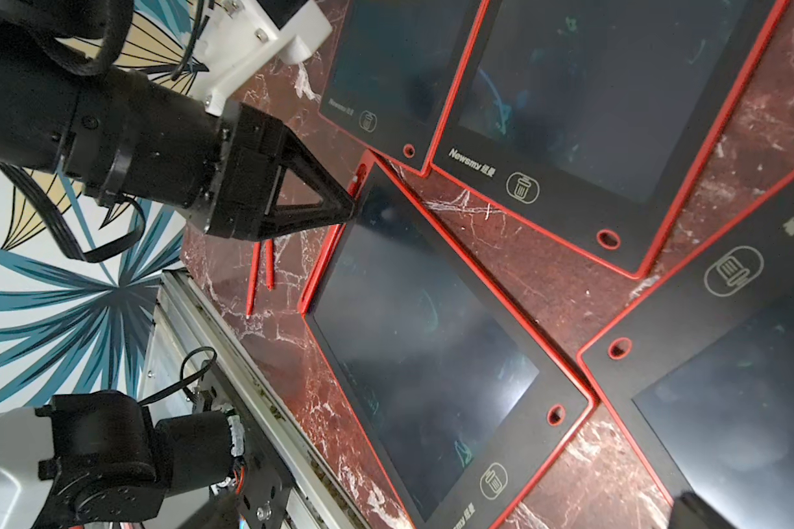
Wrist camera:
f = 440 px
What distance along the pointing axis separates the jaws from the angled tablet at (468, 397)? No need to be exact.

Approximately 5 in.

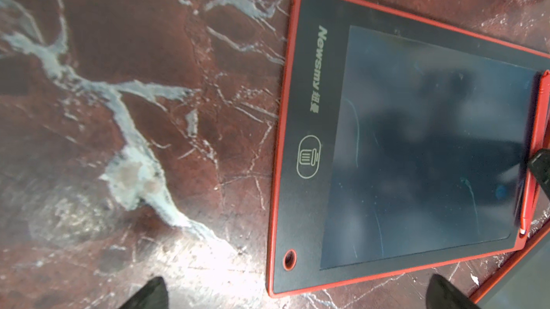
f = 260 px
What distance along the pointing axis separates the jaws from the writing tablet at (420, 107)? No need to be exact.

Approximately 3 in.

